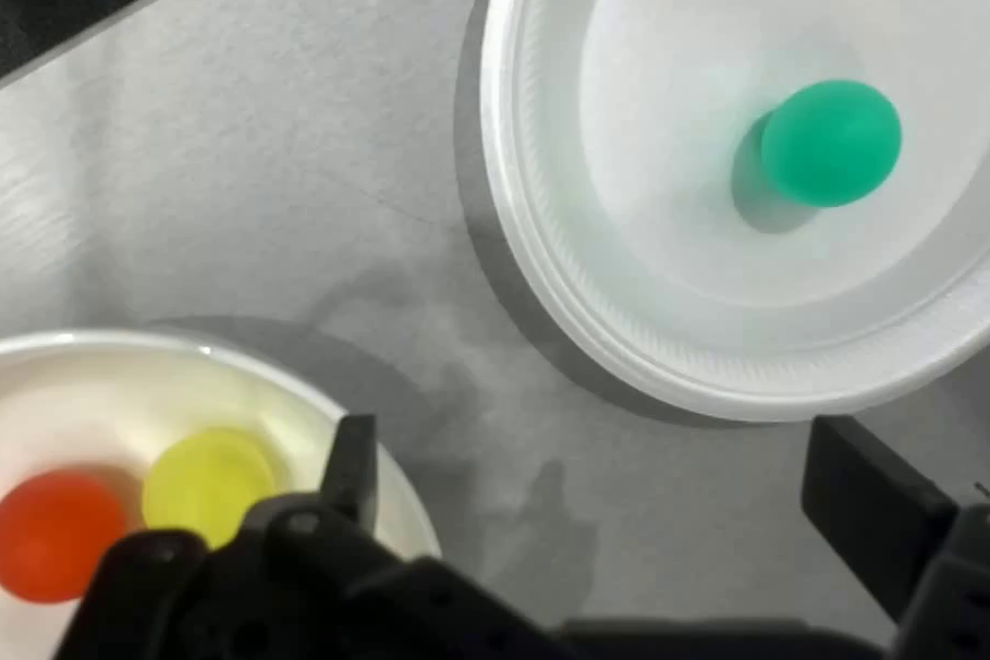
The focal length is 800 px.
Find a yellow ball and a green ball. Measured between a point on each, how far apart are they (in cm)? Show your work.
Yellow ball: pixel (214, 472), depth ≈ 23.4 cm
Green ball: pixel (833, 134), depth ≈ 24.4 cm
Difference in the image plane ≈ 21.3 cm
Depth difference = 24.4 - 23.4 = 1.0 cm
Straight-line distance = √(difference in the image plane² + depth difference²) = √(21.3² + 1.0²) = 21.3 cm
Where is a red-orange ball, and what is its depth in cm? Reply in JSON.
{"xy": [53, 526], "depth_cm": 23.2}
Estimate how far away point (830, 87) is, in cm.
24.7
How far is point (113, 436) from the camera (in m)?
0.255
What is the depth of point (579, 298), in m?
0.261
